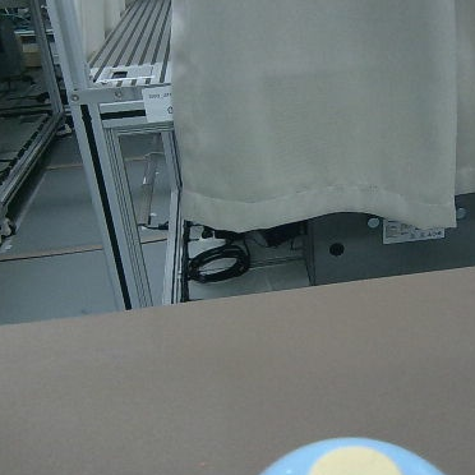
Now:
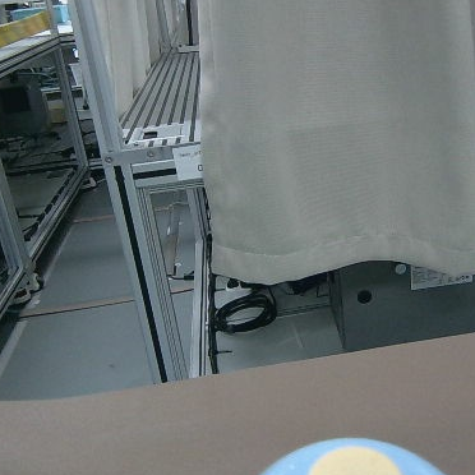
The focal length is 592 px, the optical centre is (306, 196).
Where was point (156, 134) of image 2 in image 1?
[125, 74]
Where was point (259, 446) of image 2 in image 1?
[202, 375]
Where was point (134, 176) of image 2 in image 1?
[102, 116]
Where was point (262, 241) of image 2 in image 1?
[233, 188]
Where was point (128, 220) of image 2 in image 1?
[94, 161]
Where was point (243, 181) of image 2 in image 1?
[214, 126]
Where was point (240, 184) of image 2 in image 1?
[212, 129]
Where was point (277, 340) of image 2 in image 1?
[249, 290]
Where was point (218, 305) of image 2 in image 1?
[192, 255]
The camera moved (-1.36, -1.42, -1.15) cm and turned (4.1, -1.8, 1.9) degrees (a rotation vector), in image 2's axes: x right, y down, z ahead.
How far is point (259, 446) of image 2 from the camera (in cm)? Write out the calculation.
Same point in image 1: (202, 375)
Lens distortion: small
Without the rotation = (202, 375) rotated by (-4.1, 1.8, -1.9) degrees = (226, 424)
Parallax in x = 226 − 259 = -33 px
Pixels from centre = 226 − 306 = -80 px
Depth = (focal length × move right − pixels from centre × move ahead) ÷ parallax = (592 × (-1.36) − (-80) × (-1.15)) ÷ (-33) = (-805.12 − 92) ÷ (-33) = -897.12 ÷ (-33) = 27.2 cm
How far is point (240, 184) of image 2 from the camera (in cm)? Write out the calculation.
Same point in image 1: (212, 129)
Lens distortion: small
Without the rotation = (212, 129) rotated by (-4.1, 1.8, -1.9) degrees = (230, 175)
Parallax in x = 230 − 240 = -10 px
Pixels from centre = 230 − 306 = -76 px
Depth = (focal length × move right − pixels from centre × move ahead) ÷ parallax = (592 × (-1.36) − (-76) × (-1.15)) ÷ (-10) = (-805.12 − 87.4) ÷ (-10) = -892.52 ÷ (-10) = 89.3 cm
